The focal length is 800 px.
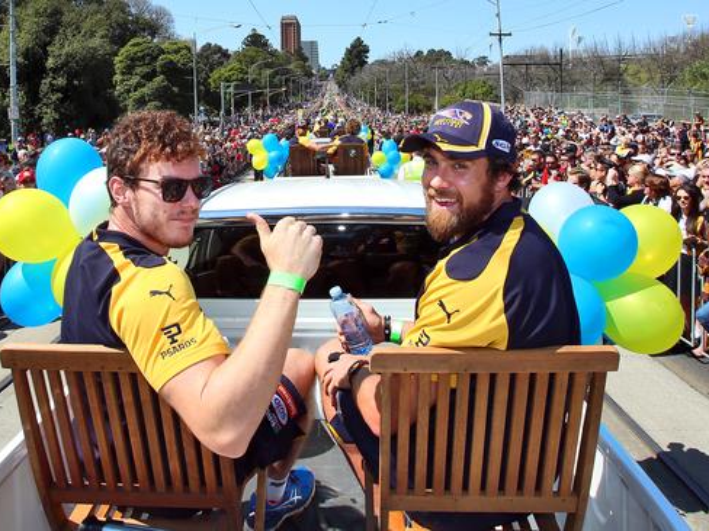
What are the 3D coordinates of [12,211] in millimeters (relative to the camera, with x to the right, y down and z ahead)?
(-1761, -281, 4078)

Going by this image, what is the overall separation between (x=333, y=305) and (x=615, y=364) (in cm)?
94

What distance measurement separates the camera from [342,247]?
14.4 ft

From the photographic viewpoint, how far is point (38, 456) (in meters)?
2.44

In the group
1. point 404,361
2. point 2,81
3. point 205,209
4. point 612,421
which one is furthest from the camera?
point 2,81

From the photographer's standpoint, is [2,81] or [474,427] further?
[2,81]

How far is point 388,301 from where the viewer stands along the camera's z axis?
3.85 m

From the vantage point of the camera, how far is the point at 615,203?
29.7ft

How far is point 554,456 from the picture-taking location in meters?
2.41

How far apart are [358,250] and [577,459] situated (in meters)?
2.05

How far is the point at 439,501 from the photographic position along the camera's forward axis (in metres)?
2.46

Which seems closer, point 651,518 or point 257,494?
point 651,518

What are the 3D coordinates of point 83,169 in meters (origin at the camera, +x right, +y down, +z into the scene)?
(-1.65, -0.59, 4.84)

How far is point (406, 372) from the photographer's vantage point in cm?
221

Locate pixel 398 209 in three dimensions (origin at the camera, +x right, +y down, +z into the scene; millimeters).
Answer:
(214, -271, 3910)

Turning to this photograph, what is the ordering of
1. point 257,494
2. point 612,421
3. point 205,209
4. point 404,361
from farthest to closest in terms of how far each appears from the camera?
point 612,421
point 205,209
point 257,494
point 404,361

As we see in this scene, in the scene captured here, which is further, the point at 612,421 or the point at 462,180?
the point at 612,421

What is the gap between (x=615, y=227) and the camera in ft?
12.8

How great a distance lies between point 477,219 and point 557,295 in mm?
360

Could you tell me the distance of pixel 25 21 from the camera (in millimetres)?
47594

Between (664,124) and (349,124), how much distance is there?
20.6 metres

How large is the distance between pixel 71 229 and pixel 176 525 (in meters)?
2.26

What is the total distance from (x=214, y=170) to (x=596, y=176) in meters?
13.6
